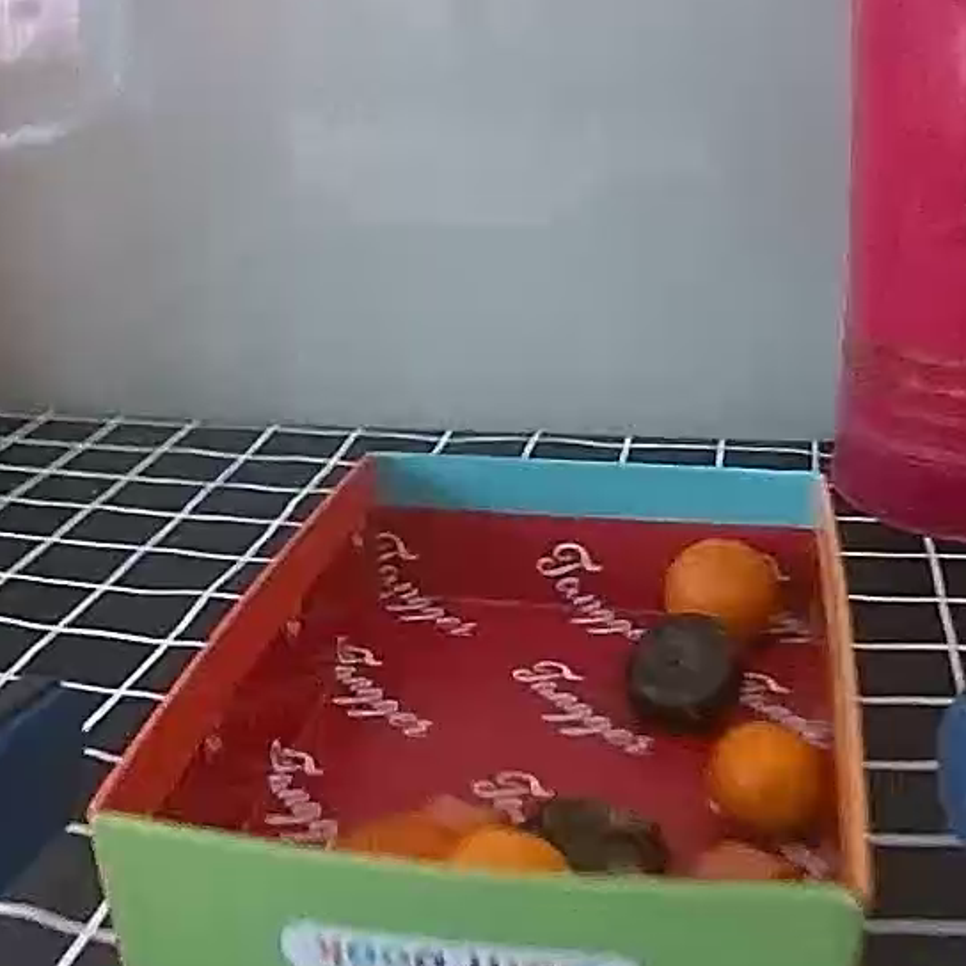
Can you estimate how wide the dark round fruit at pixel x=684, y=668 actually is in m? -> Roughly 0.035m.
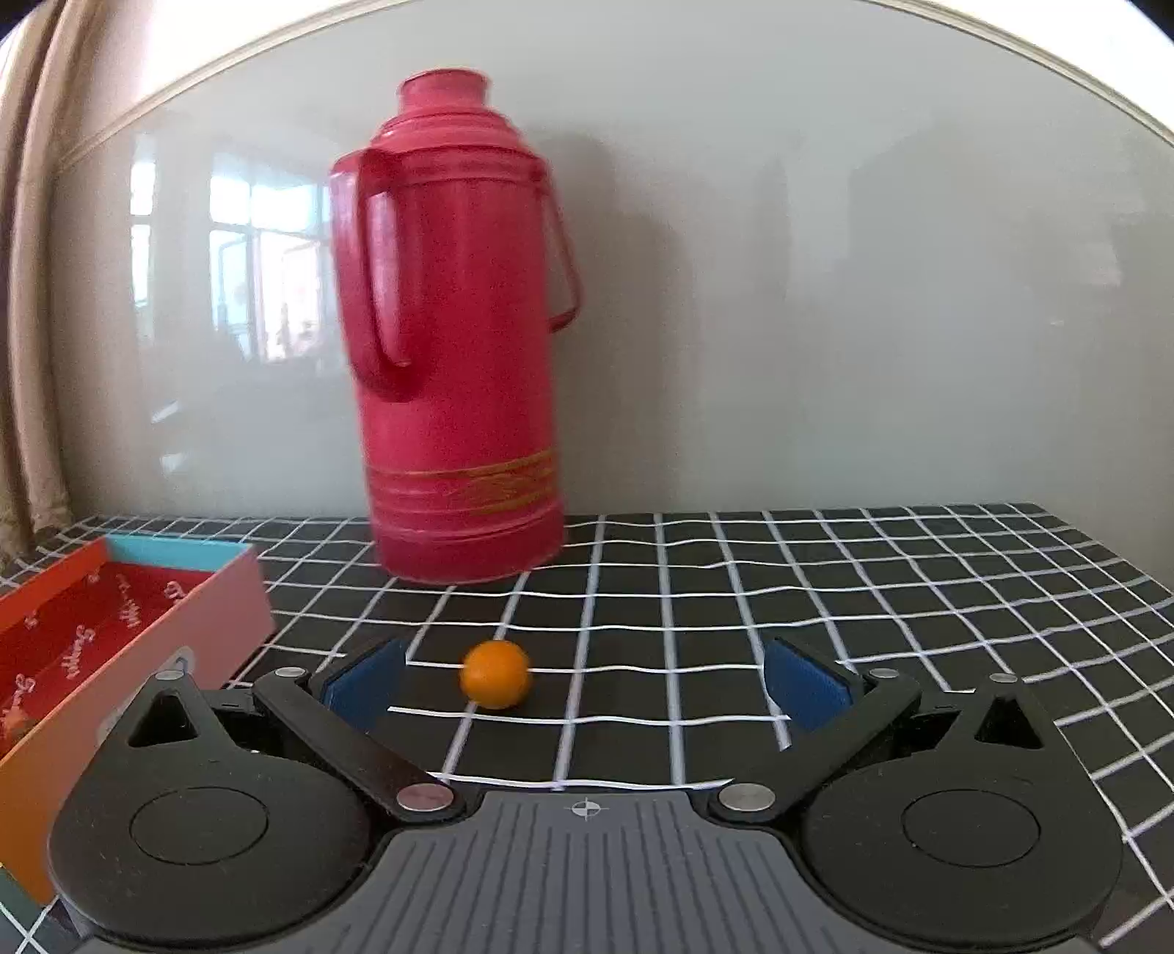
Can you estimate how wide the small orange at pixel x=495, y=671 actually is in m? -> Roughly 0.031m.
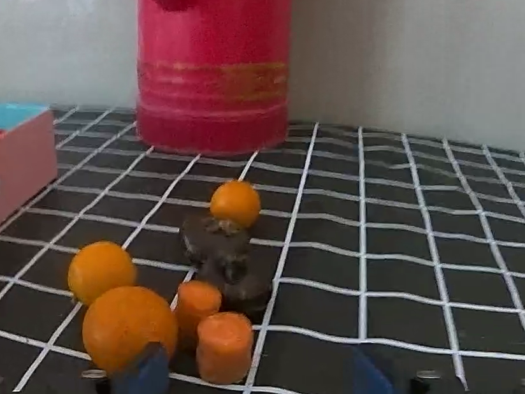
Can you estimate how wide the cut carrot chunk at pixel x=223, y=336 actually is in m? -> Roughly 0.022m.
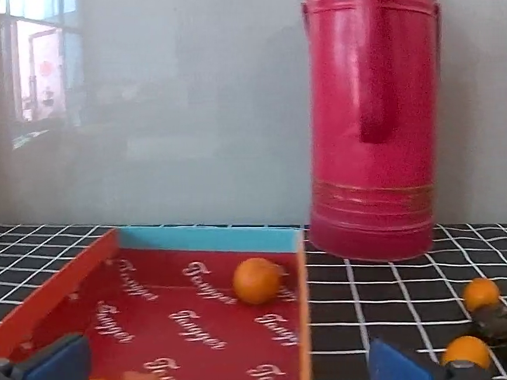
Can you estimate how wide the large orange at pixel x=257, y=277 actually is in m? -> Roughly 0.039m.
